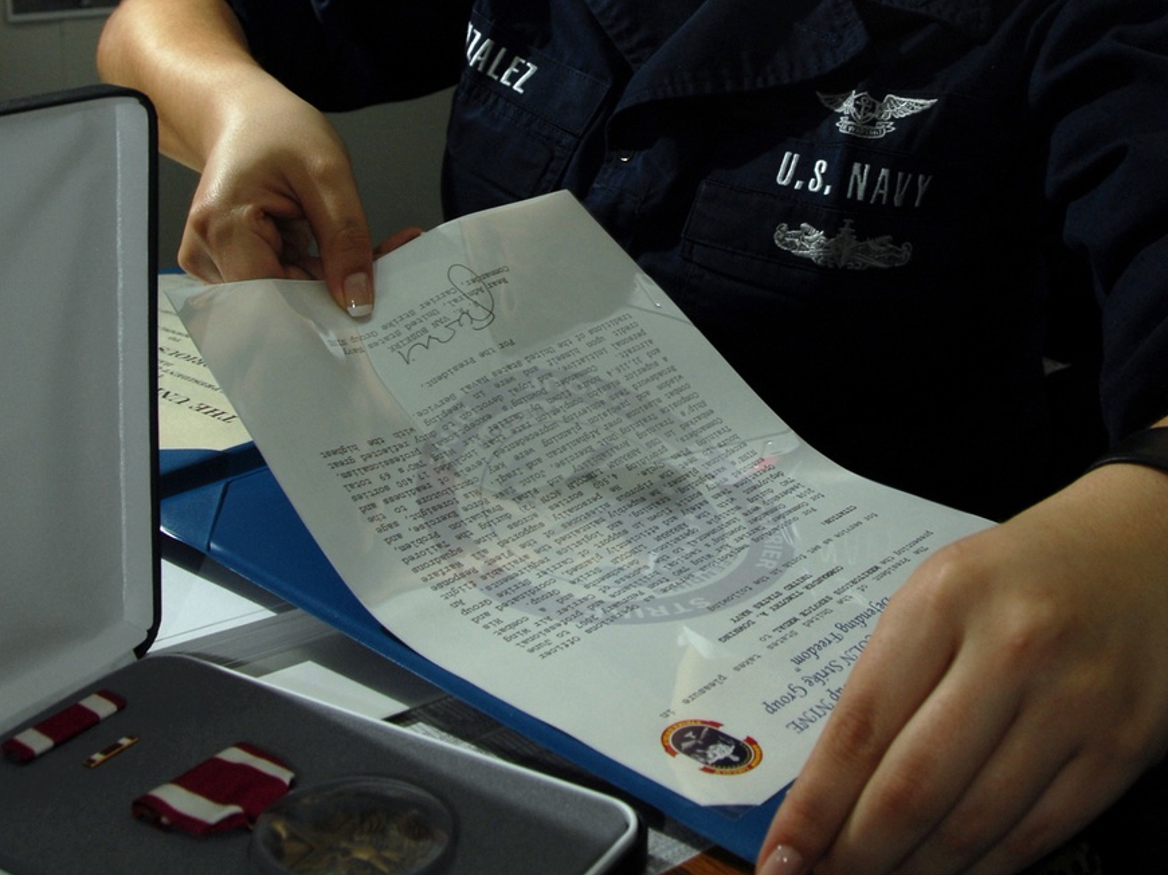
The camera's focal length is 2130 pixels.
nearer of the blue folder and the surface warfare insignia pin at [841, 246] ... The blue folder
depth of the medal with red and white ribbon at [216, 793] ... 61.8 cm
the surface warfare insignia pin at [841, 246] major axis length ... 6.9 cm
